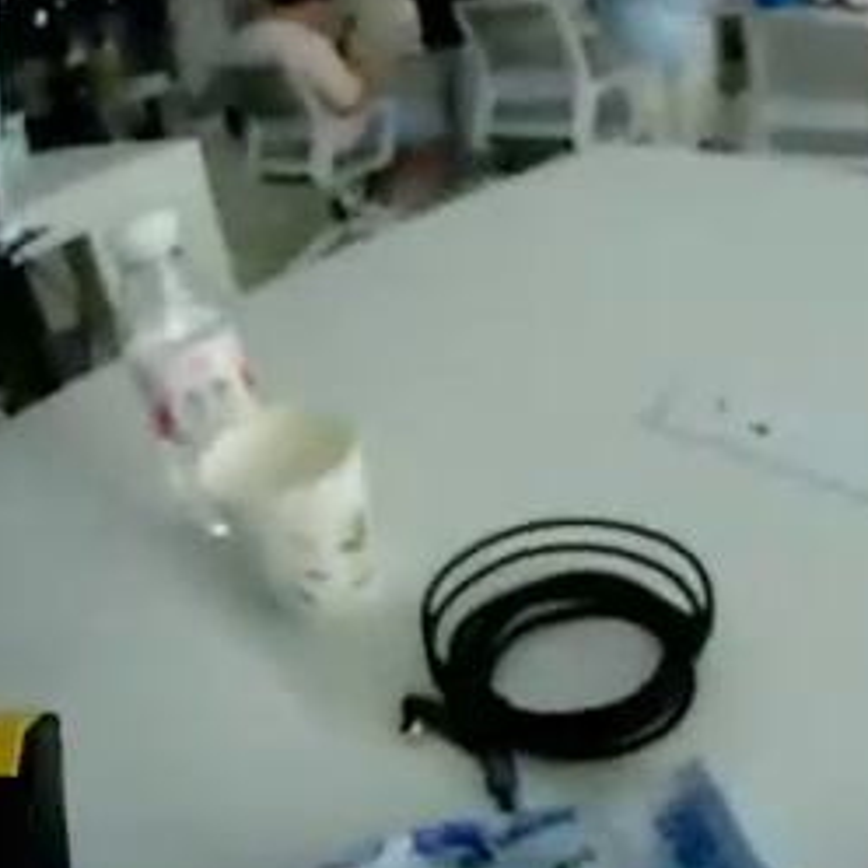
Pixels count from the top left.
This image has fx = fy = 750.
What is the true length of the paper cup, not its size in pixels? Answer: roughly 94 millimeters
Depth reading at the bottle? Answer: roughly 327 millimeters
